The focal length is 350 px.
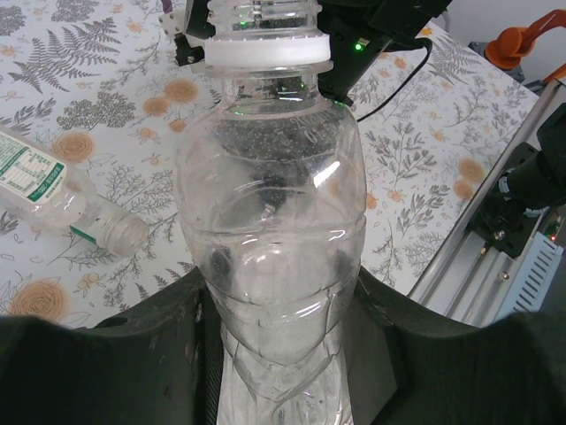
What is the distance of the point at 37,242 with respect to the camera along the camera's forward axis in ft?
1.082

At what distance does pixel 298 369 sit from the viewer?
9.6 cm

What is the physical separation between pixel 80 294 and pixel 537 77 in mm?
813

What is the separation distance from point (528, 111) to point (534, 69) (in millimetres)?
134

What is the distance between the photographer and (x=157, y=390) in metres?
0.065

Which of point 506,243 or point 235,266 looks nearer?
point 235,266

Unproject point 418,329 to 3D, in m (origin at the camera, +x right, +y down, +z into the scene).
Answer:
(0.027, 0.022, 0.066)

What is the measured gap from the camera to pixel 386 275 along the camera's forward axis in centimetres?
38.5

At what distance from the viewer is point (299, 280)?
0.281 ft

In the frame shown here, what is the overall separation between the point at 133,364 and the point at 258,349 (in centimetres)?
4.3

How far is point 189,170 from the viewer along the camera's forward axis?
8.8 cm

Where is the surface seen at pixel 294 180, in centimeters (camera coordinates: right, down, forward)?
(0.3, -0.8, 8.3)

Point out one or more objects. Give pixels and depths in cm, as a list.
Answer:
- plain bottle (270, 231): 8.3 cm
- floral table (424, 186): 45.4 cm
- white-and-green labelled bottle (53, 190): 29.9 cm

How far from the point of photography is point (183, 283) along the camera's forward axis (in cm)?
10.4

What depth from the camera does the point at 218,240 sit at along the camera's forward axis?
0.276ft

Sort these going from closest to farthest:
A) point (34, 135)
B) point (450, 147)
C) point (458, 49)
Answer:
point (34, 135), point (450, 147), point (458, 49)

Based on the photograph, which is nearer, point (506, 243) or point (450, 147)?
point (506, 243)

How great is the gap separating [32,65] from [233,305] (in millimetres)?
485
